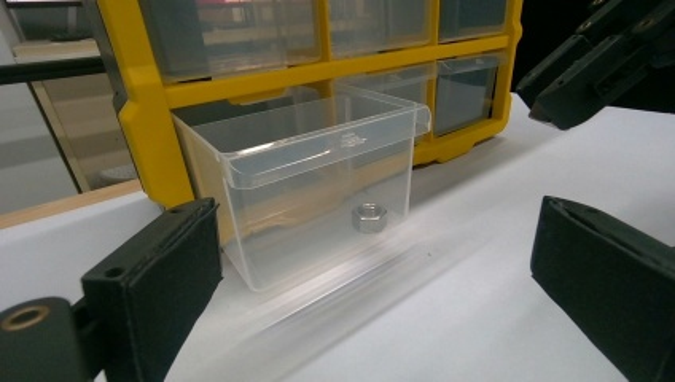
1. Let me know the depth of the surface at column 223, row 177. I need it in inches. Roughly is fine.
6 inches.
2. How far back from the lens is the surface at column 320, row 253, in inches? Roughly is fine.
8 inches.
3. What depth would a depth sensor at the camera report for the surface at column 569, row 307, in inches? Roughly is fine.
3 inches.
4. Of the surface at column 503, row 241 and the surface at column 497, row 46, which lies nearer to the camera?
The surface at column 503, row 241.
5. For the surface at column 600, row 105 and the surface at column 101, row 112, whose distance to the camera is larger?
The surface at column 101, row 112.
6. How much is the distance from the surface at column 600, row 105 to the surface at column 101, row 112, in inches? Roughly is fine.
55 inches.
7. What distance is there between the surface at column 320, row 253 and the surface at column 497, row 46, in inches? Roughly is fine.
12 inches.
